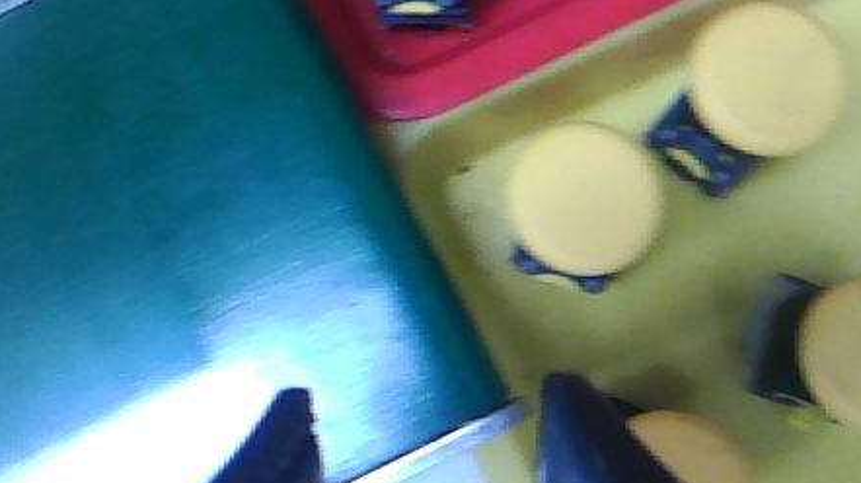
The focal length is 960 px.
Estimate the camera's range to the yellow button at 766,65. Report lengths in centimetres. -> Approximately 23.8 centimetres.
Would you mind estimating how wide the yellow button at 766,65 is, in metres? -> 0.036 metres or so.
